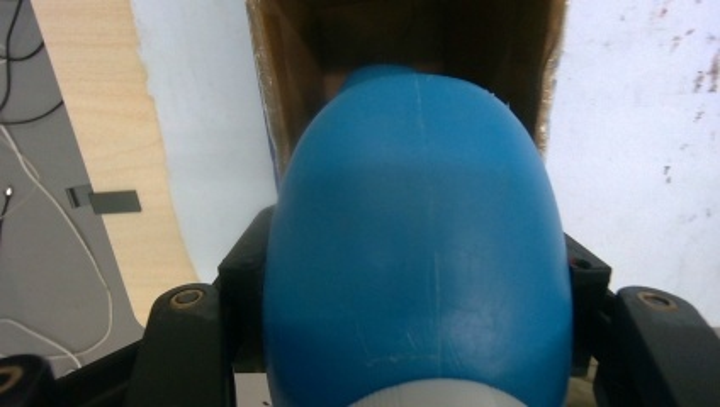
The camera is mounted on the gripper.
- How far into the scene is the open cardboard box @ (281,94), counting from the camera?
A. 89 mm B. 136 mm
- B. 136 mm
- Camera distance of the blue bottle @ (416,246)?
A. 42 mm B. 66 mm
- B. 66 mm
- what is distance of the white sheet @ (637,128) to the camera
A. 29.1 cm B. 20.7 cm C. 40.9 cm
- A. 29.1 cm
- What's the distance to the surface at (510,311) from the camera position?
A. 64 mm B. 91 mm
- A. 64 mm
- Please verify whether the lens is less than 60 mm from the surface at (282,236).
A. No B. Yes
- A. No
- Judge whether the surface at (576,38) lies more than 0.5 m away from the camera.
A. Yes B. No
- B. No
